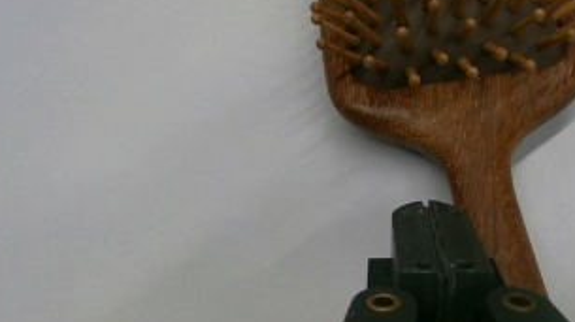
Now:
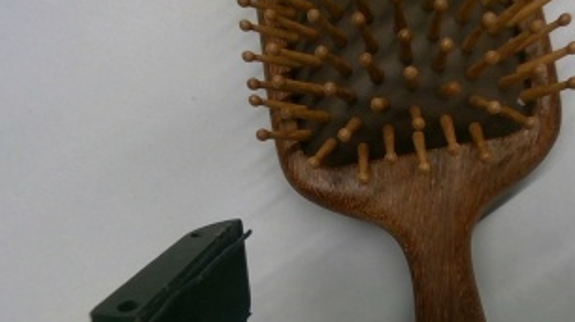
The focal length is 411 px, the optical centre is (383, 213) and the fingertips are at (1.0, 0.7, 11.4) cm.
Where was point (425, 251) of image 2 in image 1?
[468, 163]
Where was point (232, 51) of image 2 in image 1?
[281, 30]
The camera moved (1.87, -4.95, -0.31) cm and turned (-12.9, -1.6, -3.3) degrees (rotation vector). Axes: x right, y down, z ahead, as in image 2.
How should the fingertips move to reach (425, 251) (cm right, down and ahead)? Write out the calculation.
Same point in image 1: (468, 163)
Lens distortion: small
Without the rotation = (468, 163) rotated by (12.9, 1.6, 3.3) degrees = (491, 70)
Disparity in y = 70 − 251 = -181 px
Pixels from centre = 70 − 213 = -143 px
Depth = (focal length × move down − pixels from centre × move ahead) ÷ disparity = (411 × (-4.95) − (-143) × (-0.31)) ÷ (-181) = (-2034.45 − 44.33) ÷ (-181) = -2078.78 ÷ (-181) = 11.5 cm
Right of the camera = (x − centre x) × depth ÷ focal length = (425 − 383) × 11.5 ÷ 411 = 1.2 cm
Down from the camera = (y − centre y) × depth ÷ focal length = (251 − 213) × 11.5 ÷ 411 = 1.1 cm
From the fingertips = (right, down, depth) − fingertips = (1.2, 1.1, 11.5) − (1.0, 0.7, 11.4) = (0.2, 0.4, 0.1) cm
Between the fingers? yes
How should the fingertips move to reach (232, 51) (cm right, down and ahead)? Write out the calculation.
Same point in image 1: (281, 30)
Lens distortion: small
Without the rotation = (281, 30) rotated by (12.9, 1.6, 3.3) degrees = (294, -100)
Disparity in y = -100 − 51 = -151 px
Pixels from centre = -100 − 213 = -313 px
Depth = (focal length × move down − pixels from centre × move ahead) ÷ disparity = (411 × (-4.95) − (-313) × (-0.31)) ÷ (-151) = (-2034.45 − 97.03) ÷ (-151) = -2131.48 ÷ (-151) = 14.1 cm
Right of the camera = (x − centre x) × depth ÷ focal length = (232 − 383) × 14.1 ÷ 411 = -5.2 cm
Down from the camera = (y − centre y) × depth ÷ focal length = (51 − 213) × 14.1 ÷ 411 = -5.6 cm
From the fingertips = (right, down, depth) − fingertips = (-5.2, -5.6, 14.1) − (1.0, 0.7, 11.4) = (-6.2, -6.3, 2.7) cm
Between the fingers? no
